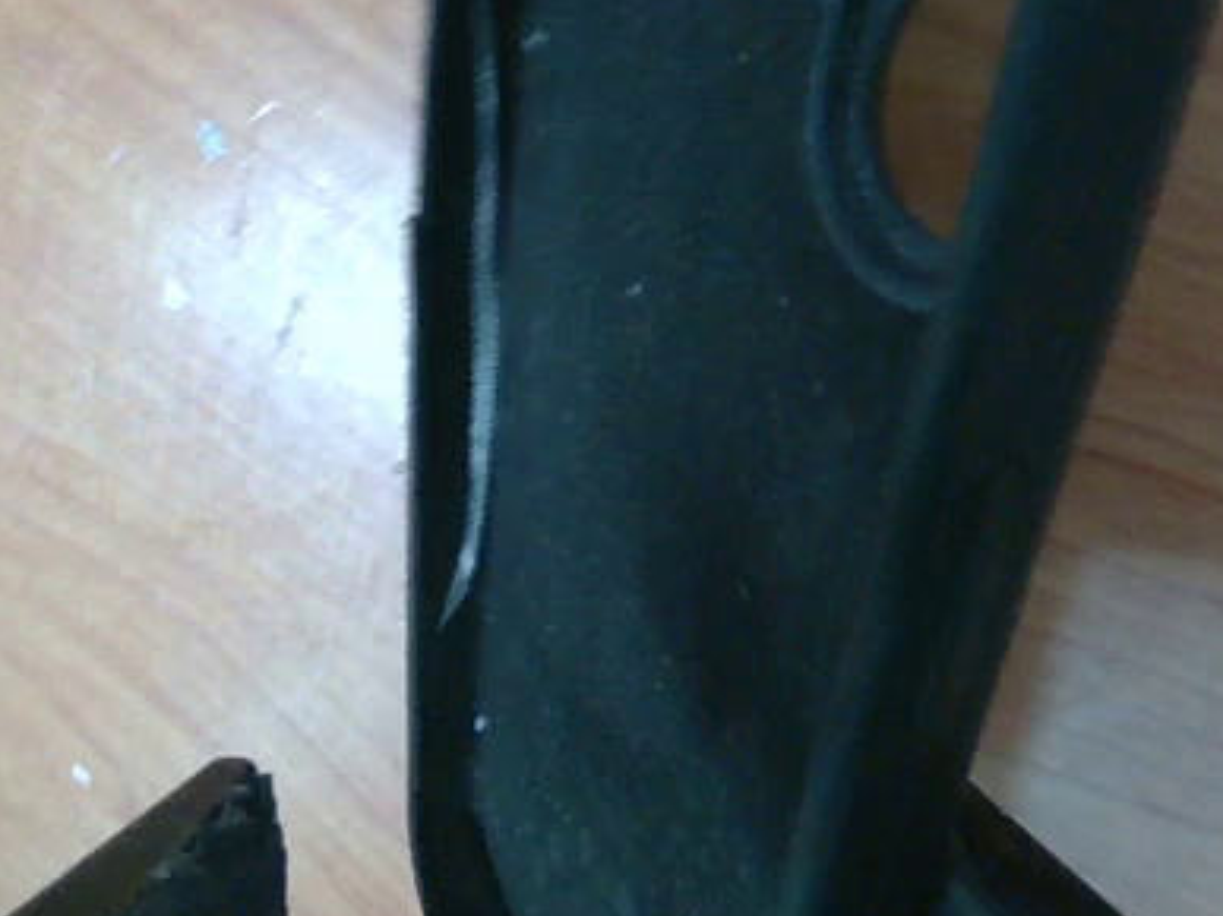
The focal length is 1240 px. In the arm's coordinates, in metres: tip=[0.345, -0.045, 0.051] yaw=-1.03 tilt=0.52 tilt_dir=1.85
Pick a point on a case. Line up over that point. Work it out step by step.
Case: pixel (734, 431)
Spot straight below the gripper: (722, 660)
Offset right in the picture ≈ -0.001 m
Offset up in the picture ≈ 0.022 m
Picture right, in the arm's axes = (cos(yaw), sin(yaw)) = (cos(-1.03), sin(-1.03)) = (0.515, -0.857)
Picture up, in the arm's axes = (-sin(yaw), cos(yaw)) = (0.857, 0.515)
Move = offset right · picture right + offset up · picture up = -0.001 · (0.515, -0.857) + 0.022 · (0.857, 0.515) = (0.018, 0.012) m
Goal = tip + move = (0.345, -0.045) + (0.018, 0.012) = (0.363, -0.033) m
Length of the move = √(0.018² + 0.012²) = 0.022 m
Lined up before moving (within 0.02 m)? 0.022 ≥ 0.02, so no
